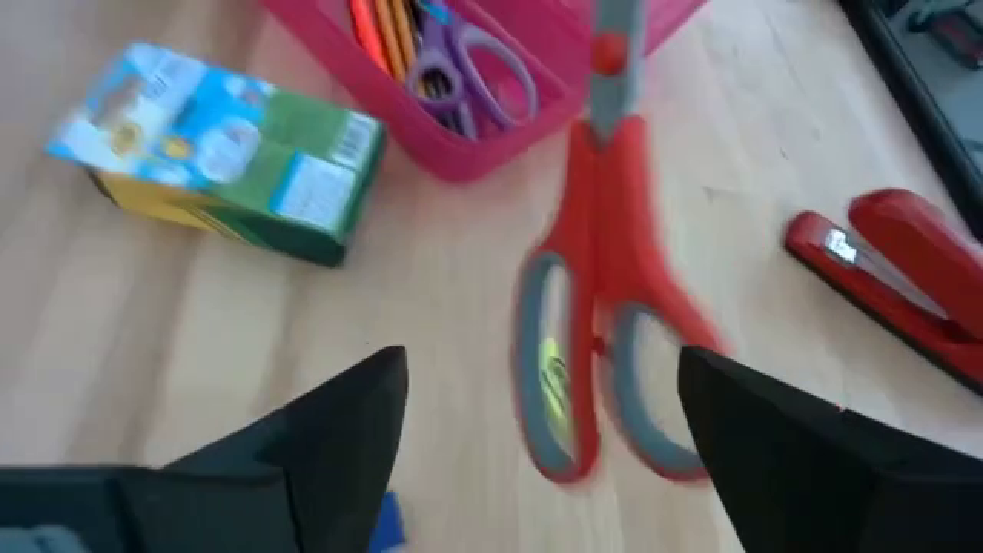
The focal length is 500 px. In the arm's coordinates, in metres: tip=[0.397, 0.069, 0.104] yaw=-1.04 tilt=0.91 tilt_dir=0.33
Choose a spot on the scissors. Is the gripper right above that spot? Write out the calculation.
Scissors: pixel (602, 246)
Going straight down, the gripper lands at: (449, 455)
Offset right in the picture ≈ 0.015 m
Offset up in the picture ≈ 0.029 m
Picture right, in the arm's axes = (cos(yaw), sin(yaw)) = (cos(-1.04), sin(-1.04)) = (0.506, -0.862)
Picture up, in the arm's axes = (-sin(yaw), cos(yaw)) = (0.862, 0.506)
Move = offset right · picture right + offset up · picture up = 0.015 · (0.506, -0.862) + 0.029 · (0.862, 0.506) = (0.033, 0.002) m
Goal = tip + move = (0.397, 0.069) + (0.033, 0.002) = (0.430, 0.071) m
Distance to move = √(0.033² + 0.002²) = 0.033 m
Lined up (within 0.02 m)? 0.033 ≥ 0.02, so no
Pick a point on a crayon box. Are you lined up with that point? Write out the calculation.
Crayon box: pixel (217, 152)
Going straight down, the gripper lands at: (449, 455)
Offset right in the picture ≈ -0.111 m
Offset up in the picture ≈ 0.109 m
Picture right, in the arm's axes = (cos(yaw), sin(yaw)) = (cos(-1.04), sin(-1.04)) = (0.506, -0.862)
Picture up, in the arm's axes = (-sin(yaw), cos(yaw)) = (0.862, 0.506)
Move = offset right · picture right + offset up · picture up = -0.111 · (0.506, -0.862) + 0.109 · (0.862, 0.506) = (0.038, 0.151) m
Goal = tip + move = (0.397, 0.069) + (0.038, 0.151) = (0.435, 0.220) m
Distance to move = √(0.038² + 0.151²) = 0.156 m
Lined up (within 0.02 m)? 0.156 ≥ 0.02, so no
